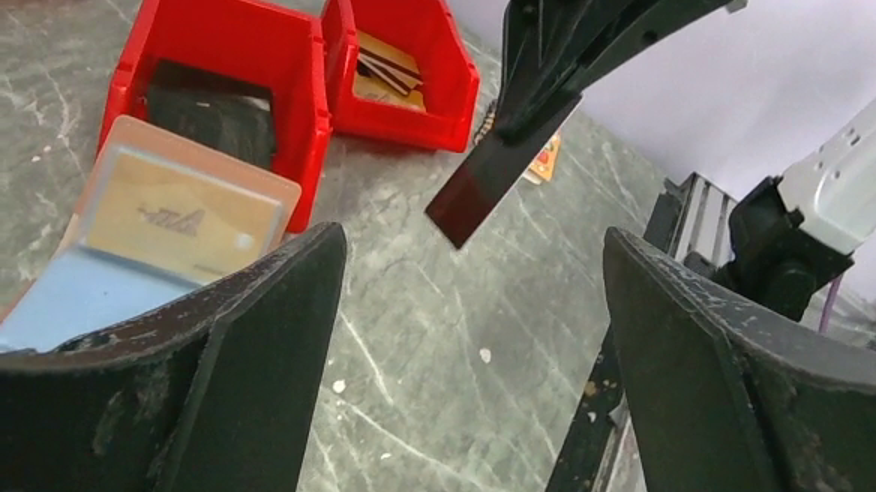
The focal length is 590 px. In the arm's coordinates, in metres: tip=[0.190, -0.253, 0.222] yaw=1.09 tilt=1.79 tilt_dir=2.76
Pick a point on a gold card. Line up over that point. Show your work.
Gold card: at (165, 216)
Where the gripper would land: below the picture
Offset right in the picture ≈ -0.113 m
Offset up in the picture ≈ 0.130 m
Picture right, in the arm's axes = (cos(yaw), sin(yaw)) = (cos(1.09), sin(1.09)) = (0.462, 0.887)
Picture up, in the arm's axes = (-sin(yaw), cos(yaw)) = (-0.887, 0.462)
Move = offset right × picture right + offset up × picture up = -0.113 × (0.462, 0.887) + 0.130 × (-0.887, 0.462) = (-0.168, -0.040) m
Target = tip + move = (0.190, -0.253) + (-0.168, -0.040) = (0.022, -0.293) m
Distance to move = √((-0.168)² + (-0.040)²) = 0.173 m
Lined up already (within 0.02 m)? 0.173 ≥ 0.02, so no
